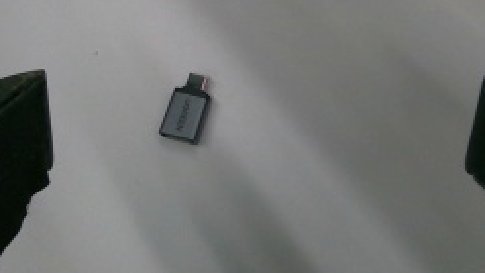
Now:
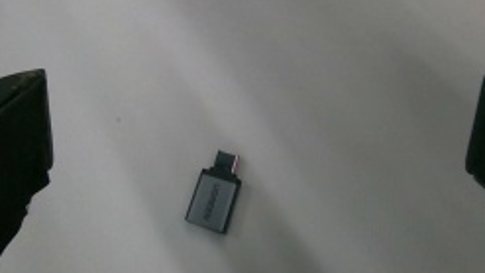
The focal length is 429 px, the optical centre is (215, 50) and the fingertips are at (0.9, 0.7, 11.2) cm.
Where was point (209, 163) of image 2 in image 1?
[180, 83]
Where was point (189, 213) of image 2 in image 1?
[163, 126]
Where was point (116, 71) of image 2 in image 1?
[95, 12]
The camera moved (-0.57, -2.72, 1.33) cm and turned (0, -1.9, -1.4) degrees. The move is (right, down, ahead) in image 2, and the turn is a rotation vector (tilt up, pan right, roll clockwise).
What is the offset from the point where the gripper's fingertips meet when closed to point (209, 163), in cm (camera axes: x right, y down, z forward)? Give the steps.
Same point in image 1: (180, 83)
Lens distortion: small
Corrected for the turn = (180, 83) rotated by (0, 1.9, 1.4) degrees = (193, 82)
Parallax in y = 82 − 163 = -81 px
Pixels from centre = 82 − 50 = 32 px
Depth = (focal length × move down − pixels from centre × move ahead) / parallax = (429 × (-2.72) − 32 × 1.33) / (-81) = (-1166.88 − 42.56) / (-81) = -1209.44 / (-81) = 14.9 cm
Right of the camera = (x − centre x) × depth / focal length = (209 − 215) × 14.9 / 429 = -0.2 cm
Down from the camera = (y − centre y) × depth / focal length = (163 − 50) × 14.9 / 429 = 3.9 cm
From the fingertips = (right, down, depth) − fingertips = (-0.2, 3.9, 14.9) − (0.9, 0.7, 11.2) = (-1.1, 3.2, 3.7) cm
Between the fingers? no
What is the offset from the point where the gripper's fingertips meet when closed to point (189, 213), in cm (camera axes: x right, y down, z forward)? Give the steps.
Same point in image 1: (163, 126)
Lens distortion: small
Corrected for the turn = (163, 126) rotated by (0, 1.9, 1.4) degrees = (176, 125)
Parallax in y = 125 − 213 = -88 px
Pixels from centre = 125 − 50 = 75 px
Depth = (focal length × move down − pixels from centre × move ahead) / parallax = (429 × (-2.72) − 75 × 1.33) / (-88) = (-1166.88 − 99.75) / (-88) = -1266.63 / (-88) = 14.4 cm
Right of the camera = (x − centre x) × depth / focal length = (189 − 215) × 14.4 / 429 = -0.9 cm
Down from the camera = (y − centre y) × depth / focal length = (213 − 50) × 14.4 / 429 = 5.5 cm
From the fingertips = (right, down, depth) − fingertips = (-0.9, 5.5, 14.4) − (0.9, 0.7, 11.2) = (-1.8, 4.8, 3.2) cm
Between the fingers? no
